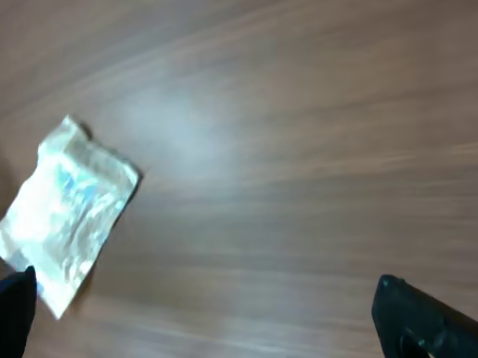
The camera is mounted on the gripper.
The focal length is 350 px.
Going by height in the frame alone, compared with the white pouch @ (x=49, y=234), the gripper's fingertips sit lower.
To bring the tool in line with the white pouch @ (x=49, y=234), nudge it left.
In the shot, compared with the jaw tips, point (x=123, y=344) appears lower.
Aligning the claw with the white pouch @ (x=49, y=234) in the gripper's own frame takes 19.3 centimeters left and 19.1 centimeters down.
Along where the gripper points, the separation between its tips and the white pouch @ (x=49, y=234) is 28.4 centimeters.
